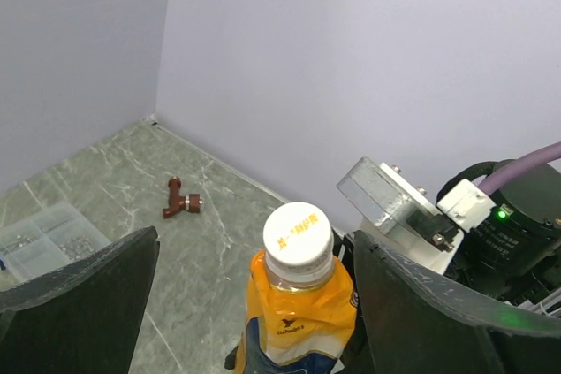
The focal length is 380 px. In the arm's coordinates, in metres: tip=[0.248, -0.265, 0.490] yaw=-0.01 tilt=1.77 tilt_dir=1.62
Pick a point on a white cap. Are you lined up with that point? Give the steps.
White cap: pixel (298, 235)
Where the gripper would land if lowered straight down: below the picture
Offset right in the picture ≈ 0.019 m
Offset up in the picture ≈ 0.009 m
Picture right, in the arm's axes = (cos(yaw), sin(yaw)) = (cos(-0.01), sin(-0.01)) = (1.000, -0.010)
Picture up, in the arm's axes = (-sin(yaw), cos(yaw)) = (0.010, 1.000)
Move = offset right * picture right + offset up * picture up = 0.019 * (1.000, -0.010) + 0.009 * (0.010, 1.000) = (0.019, 0.009) m
New position = tip + move = (0.248, -0.265) + (0.019, 0.009) = (0.267, -0.256) m
Distance to move = sqrt(0.019^2 + 0.009^2) = 0.021 m
Lined up (within 0.02 m)? 0.021 >= 0.02, so no
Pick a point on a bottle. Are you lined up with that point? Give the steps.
Bottle: pixel (300, 315)
Where the gripper would land if lowered straight down: below the picture
Offset right in the picture ≈ 0.030 m
Offset up in the picture ≈ -0.008 m (as if seen from straight overhead; perspective puts the point's pixel above the landing spot)
Picture right, in the arm's axes = (cos(yaw), sin(yaw)) = (cos(-0.01), sin(-0.01)) = (1.000, -0.010)
Picture up, in the arm's axes = (-sin(yaw), cos(yaw)) = (0.010, 1.000)
Move = offset right * picture right + offset up * picture up = 0.030 * (1.000, -0.010) + (-0.008) * (0.010, 1.000) = (0.030, -0.008) m
New position = tip + move = (0.248, -0.265) + (0.030, -0.008) = (0.278, -0.273) m
Distance to move = sqrt(0.030^2 + (-0.008)^2) = 0.031 m
Lined up (within 0.02 m)? 0.031 >= 0.02, so no
